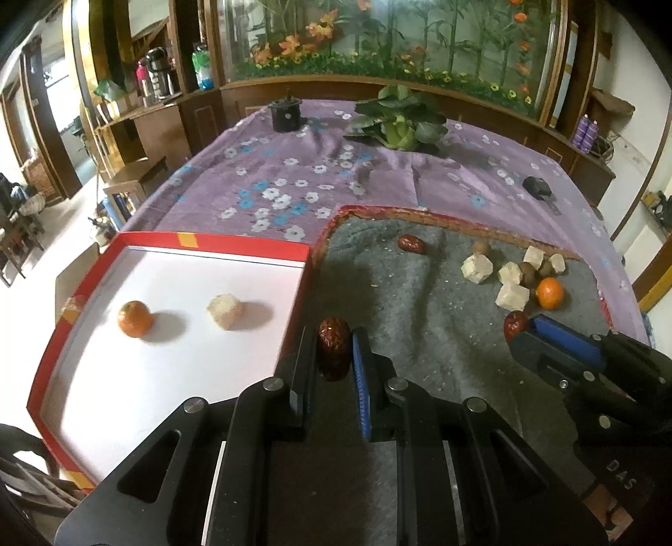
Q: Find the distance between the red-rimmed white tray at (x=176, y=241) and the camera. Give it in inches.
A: Around 9.5 in.
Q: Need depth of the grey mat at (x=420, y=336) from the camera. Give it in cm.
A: Roughly 19.5 cm.
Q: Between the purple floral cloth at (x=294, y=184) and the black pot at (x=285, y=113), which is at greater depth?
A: Looks like the black pot.
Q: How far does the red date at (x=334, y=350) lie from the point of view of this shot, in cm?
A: The depth is 10.9 cm.
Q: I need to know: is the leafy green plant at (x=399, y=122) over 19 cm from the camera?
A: yes
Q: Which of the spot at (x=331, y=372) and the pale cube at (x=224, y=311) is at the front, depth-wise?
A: The spot at (x=331, y=372) is in front.
